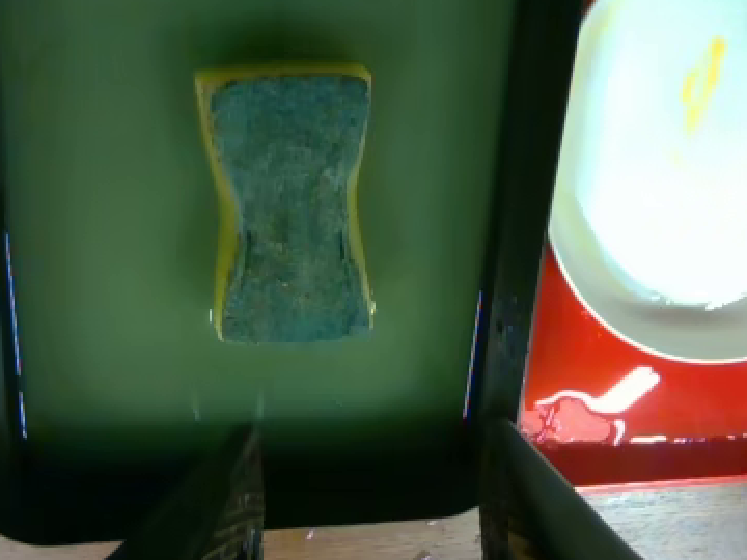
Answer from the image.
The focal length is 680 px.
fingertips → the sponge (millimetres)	136
